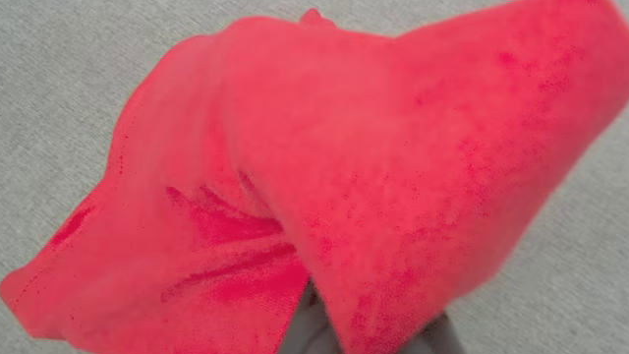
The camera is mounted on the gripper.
Does the point at 387,2 appear closer to the camera than the point at 595,215 in this picture?
No.
Please tell me the depth of the point at 529,315 as seen from the camera. Give it in centimetres. Digits only.
21.6
For this image, determine the depth of the point at 60,49. Give it in centimetres. Digits only.
29.1
Okay, the point at 41,29 versus the point at 28,224: which one's closer to the camera?
point at 28,224
